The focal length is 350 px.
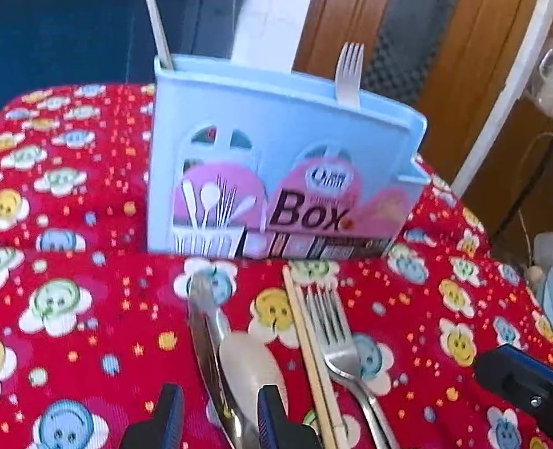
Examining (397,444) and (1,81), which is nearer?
(397,444)

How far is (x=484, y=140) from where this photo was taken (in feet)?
4.428

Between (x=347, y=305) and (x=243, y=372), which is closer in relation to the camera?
(x=243, y=372)

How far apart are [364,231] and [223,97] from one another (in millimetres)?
137

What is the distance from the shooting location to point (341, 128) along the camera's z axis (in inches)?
7.41

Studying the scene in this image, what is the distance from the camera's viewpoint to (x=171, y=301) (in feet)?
0.590

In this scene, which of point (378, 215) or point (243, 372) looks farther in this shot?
point (378, 215)

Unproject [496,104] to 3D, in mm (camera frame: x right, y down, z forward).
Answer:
(976, -580, 1283)

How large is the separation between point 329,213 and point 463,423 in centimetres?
15.6

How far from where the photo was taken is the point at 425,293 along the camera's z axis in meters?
0.251

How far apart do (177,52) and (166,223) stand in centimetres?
111.1

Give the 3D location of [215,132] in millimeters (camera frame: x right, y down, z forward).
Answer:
(-29, -48, 174)

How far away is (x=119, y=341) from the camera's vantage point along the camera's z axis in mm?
152

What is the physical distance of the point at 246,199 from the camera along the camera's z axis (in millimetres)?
199

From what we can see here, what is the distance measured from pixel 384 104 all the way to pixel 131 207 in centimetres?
20.7

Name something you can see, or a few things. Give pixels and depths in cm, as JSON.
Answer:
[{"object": "metal fork", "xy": [335, 335], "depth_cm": 19.0}, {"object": "white spoon", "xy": [248, 363], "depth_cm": 15.7}, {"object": "red flowered tablecloth", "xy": [14, 345], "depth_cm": 13.0}, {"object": "light blue utensil box", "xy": [277, 140], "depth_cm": 18.4}, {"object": "table knife", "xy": [208, 335], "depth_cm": 16.6}]

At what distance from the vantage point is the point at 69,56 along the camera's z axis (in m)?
0.645

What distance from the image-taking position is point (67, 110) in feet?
1.118
